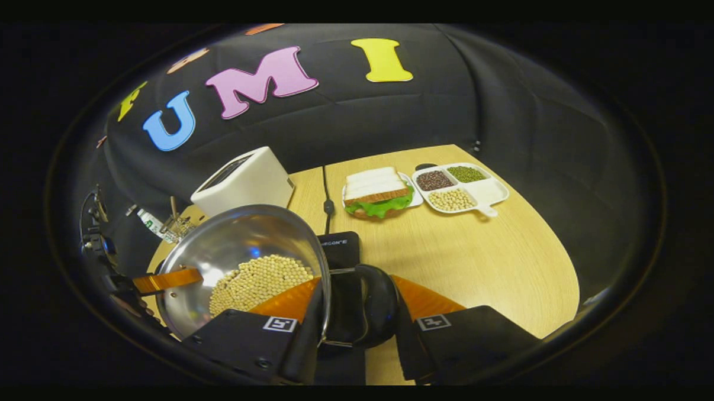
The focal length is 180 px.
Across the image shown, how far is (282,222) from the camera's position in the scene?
184mm

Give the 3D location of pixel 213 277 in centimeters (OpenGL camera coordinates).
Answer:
(-21.6, -12.2, -16.9)

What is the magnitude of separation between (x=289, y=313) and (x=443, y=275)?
164 mm

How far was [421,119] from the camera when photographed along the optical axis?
0.53 m

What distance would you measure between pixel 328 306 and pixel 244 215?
0.17 m

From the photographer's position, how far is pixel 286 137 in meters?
0.54

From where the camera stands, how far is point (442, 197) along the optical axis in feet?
0.83

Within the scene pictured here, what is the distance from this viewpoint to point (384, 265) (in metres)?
0.20

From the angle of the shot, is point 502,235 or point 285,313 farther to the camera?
point 502,235

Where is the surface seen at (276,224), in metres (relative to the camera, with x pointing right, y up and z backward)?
(-0.094, -0.030, -0.192)

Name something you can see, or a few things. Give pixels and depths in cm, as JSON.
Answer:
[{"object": "divided bean dish", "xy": [460, 190], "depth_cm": 25.9}, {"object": "black induction cooktop", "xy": [338, 247], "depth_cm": 20.0}, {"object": "pot", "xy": [241, 240], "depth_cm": 20.4}, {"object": "wooden table", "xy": [478, 264], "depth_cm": 15.9}, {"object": "sandwich plate", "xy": [377, 193], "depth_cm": 25.3}]

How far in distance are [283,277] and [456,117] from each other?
73.8cm

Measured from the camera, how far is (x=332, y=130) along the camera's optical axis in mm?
542

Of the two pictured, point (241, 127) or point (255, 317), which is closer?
point (255, 317)

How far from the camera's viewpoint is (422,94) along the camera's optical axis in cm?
45.4

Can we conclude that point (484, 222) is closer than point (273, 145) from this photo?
Yes

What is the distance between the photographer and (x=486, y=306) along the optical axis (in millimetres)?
57

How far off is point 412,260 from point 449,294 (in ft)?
0.22
